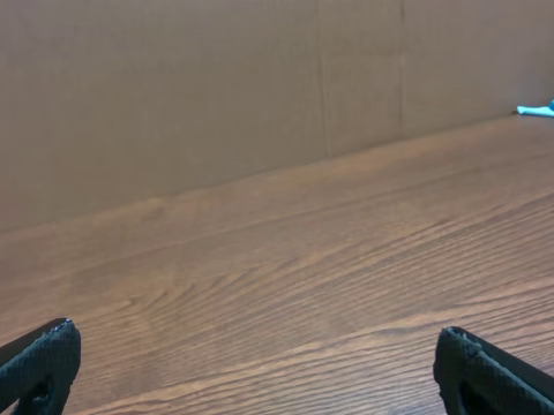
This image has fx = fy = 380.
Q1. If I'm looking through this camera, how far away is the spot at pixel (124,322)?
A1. ~360 mm

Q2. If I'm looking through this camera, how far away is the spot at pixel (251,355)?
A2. ~306 mm

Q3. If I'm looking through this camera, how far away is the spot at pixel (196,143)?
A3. ~589 mm

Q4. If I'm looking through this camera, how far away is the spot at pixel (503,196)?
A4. ~470 mm

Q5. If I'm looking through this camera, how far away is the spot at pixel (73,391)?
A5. ~296 mm

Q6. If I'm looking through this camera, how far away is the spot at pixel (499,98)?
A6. ~699 mm

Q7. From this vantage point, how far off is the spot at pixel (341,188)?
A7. ~548 mm

